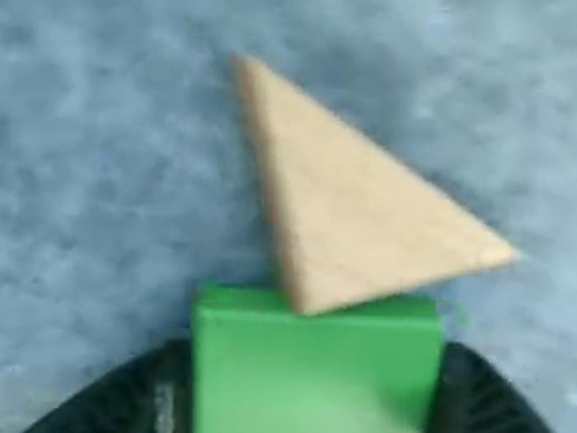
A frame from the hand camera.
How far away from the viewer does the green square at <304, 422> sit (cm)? 11 cm.
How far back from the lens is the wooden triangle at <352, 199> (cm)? 10 cm.
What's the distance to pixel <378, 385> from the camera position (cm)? 11 cm.
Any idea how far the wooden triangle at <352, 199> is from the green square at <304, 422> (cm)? 3 cm.
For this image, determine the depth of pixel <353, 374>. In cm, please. 10 cm.
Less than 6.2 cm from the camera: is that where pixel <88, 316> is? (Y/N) N.
